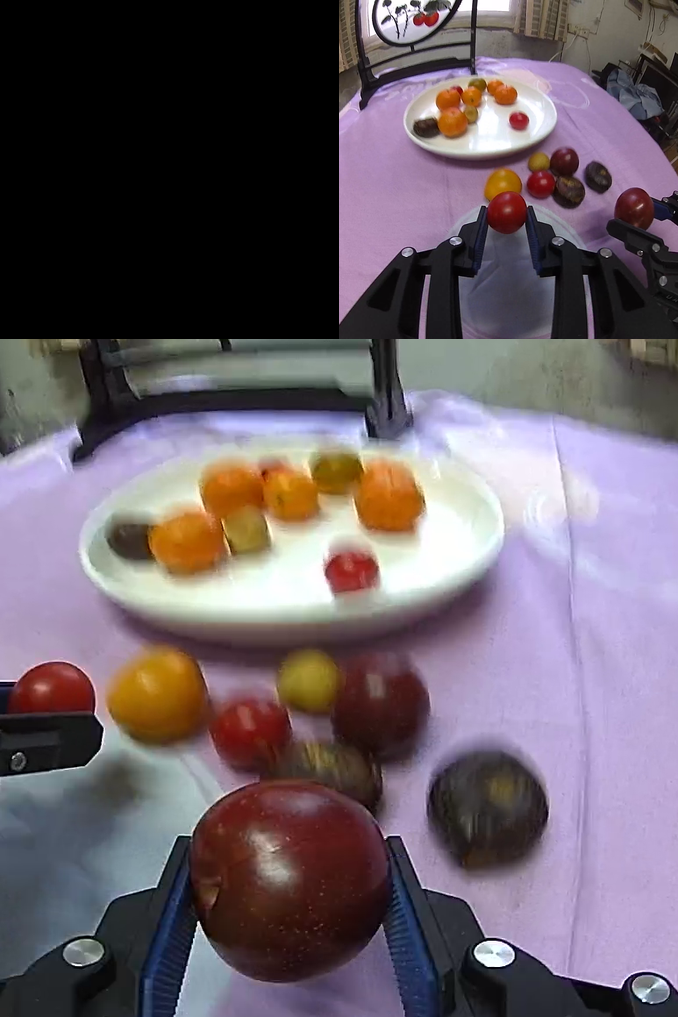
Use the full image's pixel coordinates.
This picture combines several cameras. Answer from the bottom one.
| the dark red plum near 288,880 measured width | 3.7 cm |
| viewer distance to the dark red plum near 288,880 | 9.2 cm |
